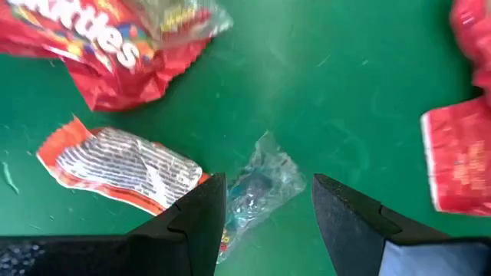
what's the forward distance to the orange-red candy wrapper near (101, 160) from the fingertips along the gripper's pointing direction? 0.008 m.
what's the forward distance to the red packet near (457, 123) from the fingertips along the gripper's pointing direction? 0.047 m.
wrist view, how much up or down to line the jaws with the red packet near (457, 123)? Up by 0.015 m.
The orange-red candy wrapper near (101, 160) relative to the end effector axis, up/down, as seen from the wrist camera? Up by 0.008 m.
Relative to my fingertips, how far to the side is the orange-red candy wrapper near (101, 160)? Left by 0.078 m.
